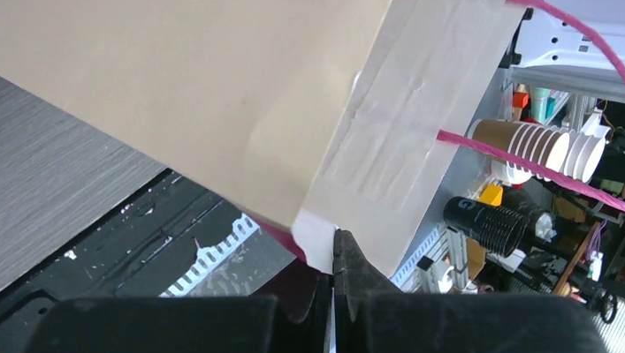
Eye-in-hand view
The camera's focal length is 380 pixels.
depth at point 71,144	307mm.
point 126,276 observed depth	371mm.
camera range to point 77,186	319mm.
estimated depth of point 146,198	360mm.
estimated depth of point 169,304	34mm.
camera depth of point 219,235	425mm.
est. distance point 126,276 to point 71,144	137mm.
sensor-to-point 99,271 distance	353mm.
